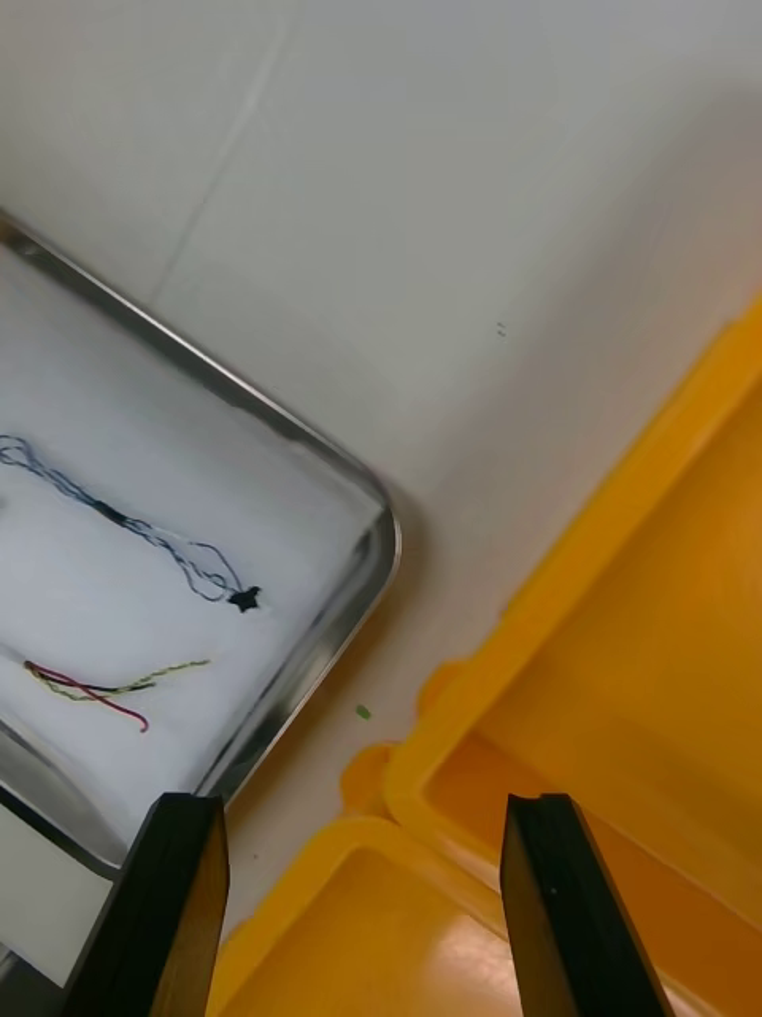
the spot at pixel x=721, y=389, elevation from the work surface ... 6.8 centimetres
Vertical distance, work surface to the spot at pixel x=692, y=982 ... 6.1 centimetres
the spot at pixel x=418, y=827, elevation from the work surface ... 6.6 centimetres
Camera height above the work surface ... 27.8 centimetres
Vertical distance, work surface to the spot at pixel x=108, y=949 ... 22.2 centimetres
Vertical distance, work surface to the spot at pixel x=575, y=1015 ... 21.9 centimetres
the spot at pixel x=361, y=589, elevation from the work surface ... 2.9 centimetres
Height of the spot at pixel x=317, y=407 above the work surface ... 0.0 centimetres
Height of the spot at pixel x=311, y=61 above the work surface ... 0.0 centimetres
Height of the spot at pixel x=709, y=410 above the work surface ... 6.8 centimetres
